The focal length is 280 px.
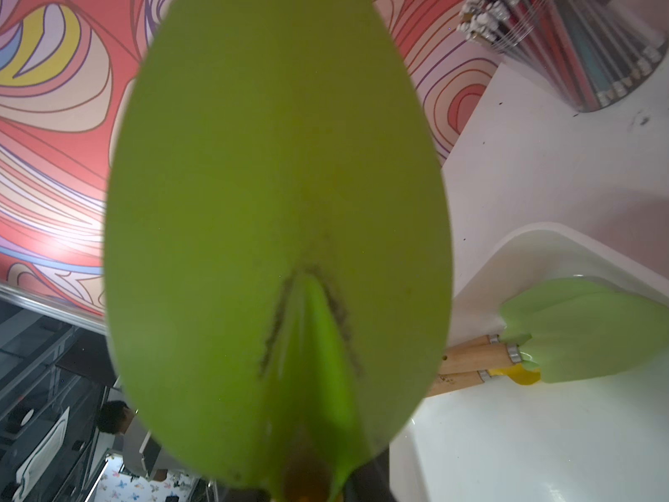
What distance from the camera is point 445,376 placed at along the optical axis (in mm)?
351

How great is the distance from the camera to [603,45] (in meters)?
0.32

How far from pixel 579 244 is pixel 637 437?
137 mm

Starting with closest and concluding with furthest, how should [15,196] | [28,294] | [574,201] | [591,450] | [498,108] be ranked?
[591,450]
[574,201]
[498,108]
[15,196]
[28,294]

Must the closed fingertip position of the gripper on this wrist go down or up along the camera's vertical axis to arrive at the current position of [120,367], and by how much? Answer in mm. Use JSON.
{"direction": "up", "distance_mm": 24}

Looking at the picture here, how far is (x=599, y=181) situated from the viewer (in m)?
0.33

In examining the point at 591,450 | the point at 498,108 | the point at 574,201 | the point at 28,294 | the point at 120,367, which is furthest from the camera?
the point at 28,294

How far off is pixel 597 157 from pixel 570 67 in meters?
0.10

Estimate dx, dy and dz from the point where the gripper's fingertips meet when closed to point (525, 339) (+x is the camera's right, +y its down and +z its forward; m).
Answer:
(0.201, 0.033, 0.212)

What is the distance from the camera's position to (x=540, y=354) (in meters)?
0.29

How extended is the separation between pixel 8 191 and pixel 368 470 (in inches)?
36.30

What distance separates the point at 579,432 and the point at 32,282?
1.05m

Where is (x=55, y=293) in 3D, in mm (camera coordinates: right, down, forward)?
(-729, 104, 657)

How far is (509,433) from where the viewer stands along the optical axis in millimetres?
310

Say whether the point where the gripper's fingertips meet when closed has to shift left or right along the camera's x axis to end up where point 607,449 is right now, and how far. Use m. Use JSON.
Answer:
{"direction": "right", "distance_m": 0.222}

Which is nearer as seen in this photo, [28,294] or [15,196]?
[15,196]

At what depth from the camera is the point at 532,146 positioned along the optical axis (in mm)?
429

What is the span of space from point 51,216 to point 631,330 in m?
0.98

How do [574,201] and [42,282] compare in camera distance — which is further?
[42,282]

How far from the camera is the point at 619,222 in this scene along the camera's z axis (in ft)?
0.98

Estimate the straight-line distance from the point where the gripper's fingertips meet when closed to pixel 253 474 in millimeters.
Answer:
35

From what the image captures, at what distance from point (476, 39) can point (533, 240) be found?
214 millimetres

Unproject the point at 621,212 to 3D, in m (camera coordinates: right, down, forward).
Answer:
(0.273, -0.035, 0.300)

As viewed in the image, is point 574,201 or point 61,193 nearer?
point 574,201

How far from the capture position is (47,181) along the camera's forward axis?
0.57m

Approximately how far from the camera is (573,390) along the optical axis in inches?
10.95

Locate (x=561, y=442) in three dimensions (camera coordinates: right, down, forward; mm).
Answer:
(198, 158, 271)
